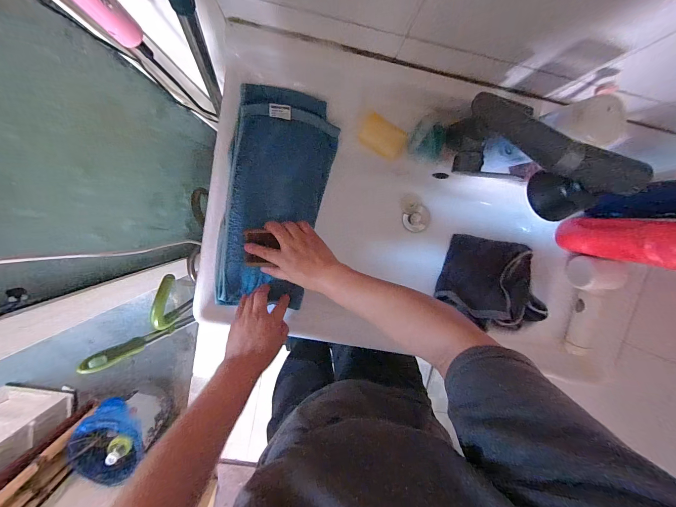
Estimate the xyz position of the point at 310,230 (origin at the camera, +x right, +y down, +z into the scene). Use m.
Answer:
(-0.045, -0.037, 0.467)

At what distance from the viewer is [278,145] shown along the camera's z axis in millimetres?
484

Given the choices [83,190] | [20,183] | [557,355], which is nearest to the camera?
[20,183]

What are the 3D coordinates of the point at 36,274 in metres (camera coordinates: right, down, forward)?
(-0.408, 0.028, 0.384)

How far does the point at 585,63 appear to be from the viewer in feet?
1.184

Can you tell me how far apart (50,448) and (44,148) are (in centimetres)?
113.4

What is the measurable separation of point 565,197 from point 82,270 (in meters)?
0.653

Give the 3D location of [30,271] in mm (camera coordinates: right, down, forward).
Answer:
(-408, 24, 377)

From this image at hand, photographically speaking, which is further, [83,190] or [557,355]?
[557,355]

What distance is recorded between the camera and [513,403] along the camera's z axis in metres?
0.246

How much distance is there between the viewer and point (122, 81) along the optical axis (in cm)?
45.6

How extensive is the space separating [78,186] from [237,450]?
1245 millimetres

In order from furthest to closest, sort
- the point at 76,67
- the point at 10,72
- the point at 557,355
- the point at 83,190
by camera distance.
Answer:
1. the point at 557,355
2. the point at 83,190
3. the point at 76,67
4. the point at 10,72

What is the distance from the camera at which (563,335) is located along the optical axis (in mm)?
579

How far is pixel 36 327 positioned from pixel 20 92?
0.309m

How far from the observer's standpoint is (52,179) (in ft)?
1.268

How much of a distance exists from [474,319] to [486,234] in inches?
7.61

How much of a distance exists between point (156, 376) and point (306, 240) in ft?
3.734

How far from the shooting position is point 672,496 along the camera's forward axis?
159mm

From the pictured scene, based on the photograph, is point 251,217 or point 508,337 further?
point 508,337

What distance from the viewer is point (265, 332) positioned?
1.430ft

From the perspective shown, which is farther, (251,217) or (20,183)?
(251,217)

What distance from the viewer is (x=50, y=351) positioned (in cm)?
119.7
